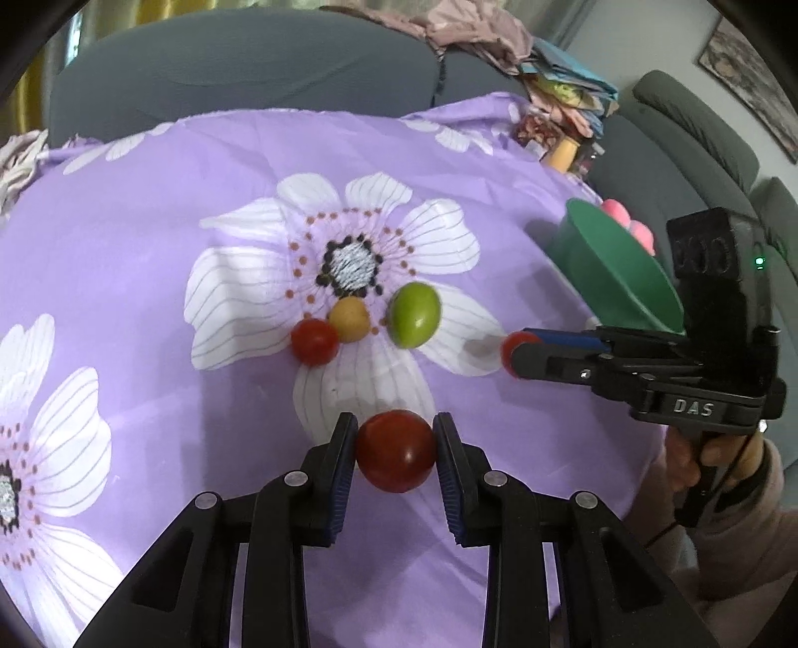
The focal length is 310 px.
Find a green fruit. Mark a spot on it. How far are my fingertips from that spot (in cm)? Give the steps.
Where the fingertips would meet: at (396, 421), depth ≈ 13.1 cm
Green fruit: at (414, 311), depth ≈ 18.4 cm
Ahead = object depth − fingertip depth = 18.4 − 13.1 = 5.3 cm
Right of the fingertips ≈ 1.0 cm
Down from the fingertips ≈ -5.3 cm
Total distance = √(ahead² + right² + down²) = √(5.3² + 1.0² + (-5.3)²) = 7.6 cm
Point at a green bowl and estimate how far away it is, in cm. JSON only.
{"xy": [619, 279], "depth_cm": 21.1}
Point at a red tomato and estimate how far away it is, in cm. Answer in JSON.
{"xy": [394, 446], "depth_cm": 10.2}
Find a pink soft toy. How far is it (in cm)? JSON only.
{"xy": [611, 208], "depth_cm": 53.0}
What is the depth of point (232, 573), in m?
0.053
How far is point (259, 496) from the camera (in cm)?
6.8
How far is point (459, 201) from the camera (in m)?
0.269
